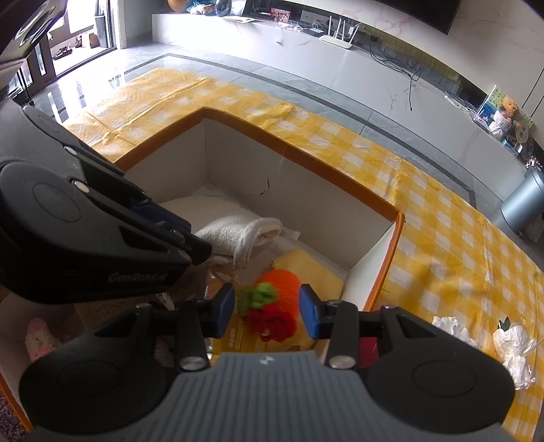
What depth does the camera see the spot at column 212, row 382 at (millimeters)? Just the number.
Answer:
50
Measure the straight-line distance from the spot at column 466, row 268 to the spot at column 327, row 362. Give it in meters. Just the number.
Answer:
0.390
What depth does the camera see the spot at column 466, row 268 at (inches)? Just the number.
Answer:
12.2
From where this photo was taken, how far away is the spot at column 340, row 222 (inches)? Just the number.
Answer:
9.2
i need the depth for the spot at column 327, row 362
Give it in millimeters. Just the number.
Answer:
58
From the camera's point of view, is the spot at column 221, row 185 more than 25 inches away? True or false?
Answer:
false
